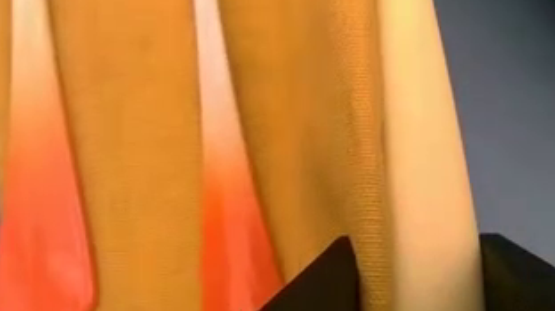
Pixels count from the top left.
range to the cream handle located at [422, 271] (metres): 0.09
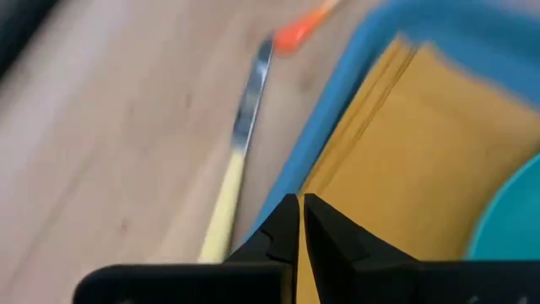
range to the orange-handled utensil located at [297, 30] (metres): 0.23
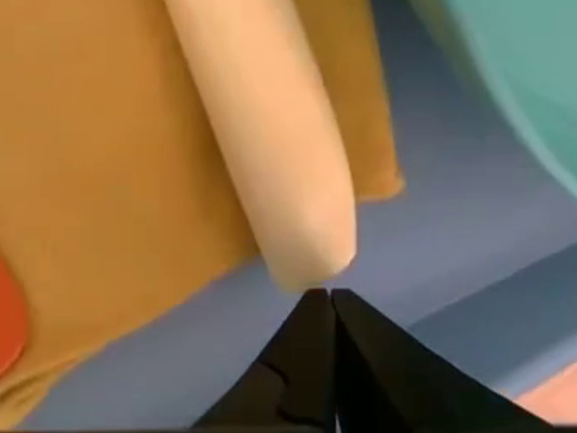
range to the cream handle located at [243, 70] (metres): 0.09
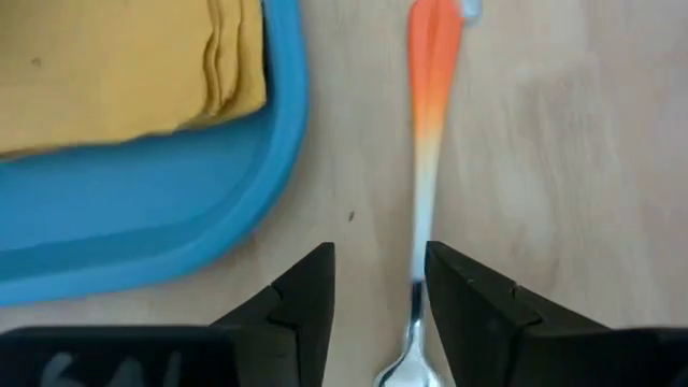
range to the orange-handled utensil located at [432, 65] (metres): 0.14
